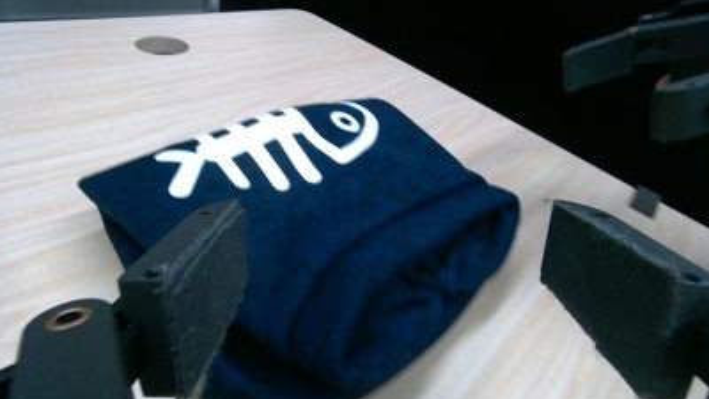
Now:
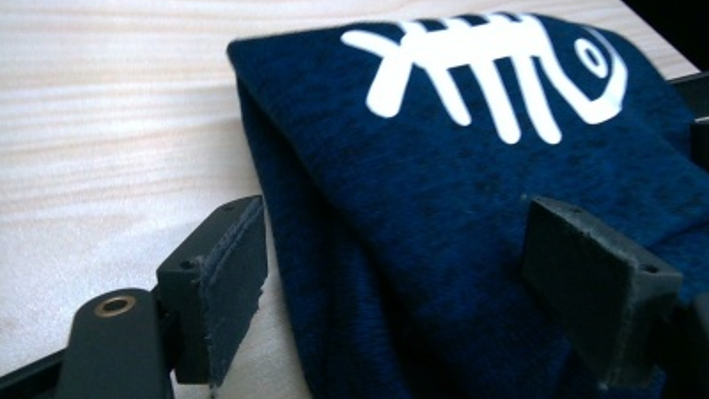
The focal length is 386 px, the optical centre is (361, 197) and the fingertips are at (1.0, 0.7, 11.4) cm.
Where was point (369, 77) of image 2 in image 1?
[171, 176]
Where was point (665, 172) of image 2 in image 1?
[393, 178]
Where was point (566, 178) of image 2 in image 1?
[326, 200]
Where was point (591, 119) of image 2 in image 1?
[343, 160]
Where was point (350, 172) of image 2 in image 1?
[159, 234]
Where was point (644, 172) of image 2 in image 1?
[379, 183]
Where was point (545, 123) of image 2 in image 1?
[308, 172]
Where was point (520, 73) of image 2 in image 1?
[285, 146]
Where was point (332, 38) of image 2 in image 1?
[147, 159]
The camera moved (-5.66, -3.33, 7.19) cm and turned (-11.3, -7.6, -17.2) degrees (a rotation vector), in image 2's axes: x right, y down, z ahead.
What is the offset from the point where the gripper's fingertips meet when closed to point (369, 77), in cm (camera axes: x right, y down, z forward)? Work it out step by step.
Same point in image 1: (171, 176)
Lens distortion: small
Without the rotation = (171, 176) rotated by (11.3, 7.6, 17.2) degrees = (249, 54)
Disparity in x = 249 - 369 = -120 px
Pixels from centre = 249 - 361 = -112 px
Depth = (focal length * move right - pixels from centre * move ahead) / disparity = (386 * (-5.66) - (-112) * 7.19) / (-120) = (-2184.76 - (-805.28)) / (-120) = -1379.48 / (-120) = 11.5 cm
Right of the camera = (x - centre x) * depth / focal length = (369 - 361) * 11.5 / 386 = 0.2 cm
Down from the camera = (y - centre y) * depth / focal length = (77 - 197) * 11.5 / 386 = -3.6 cm
Offset = (right, down, depth) - fingertips = (0.2, -3.6, 11.5) - (1.0, 0.7, 11.4) = (-0.8, -4.3, 0.1) cm
Would closing now pinch that exact spot? no
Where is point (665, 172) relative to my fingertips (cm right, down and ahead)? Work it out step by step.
Same point in image 1: (393, 178)
Lens distortion: small
Without the rotation = (393, 178) rotated by (11.3, 7.6, 17.2) degrees = (463, 119)
Disparity in x = 463 - 665 = -202 px
Pixels from centre = 463 - 361 = 102 px
Depth = (focal length * move right - pixels from centre * move ahead) / disparity = (386 * (-5.66) - 102 * 7.19) / (-202) = (-2184.76 - 733.38) / (-202) = -2918.14 / (-202) = 14.4 cm
Right of the camera: about 11.5 cm
Down from the camera: about -0.9 cm
Offset = (right, down, depth) - fingertips = (11.5, -0.9, 14.4) - (1.0, 0.7, 11.4) = (10.5, -1.6, 3.0) cm
Would closing now pinch that exact spot? no
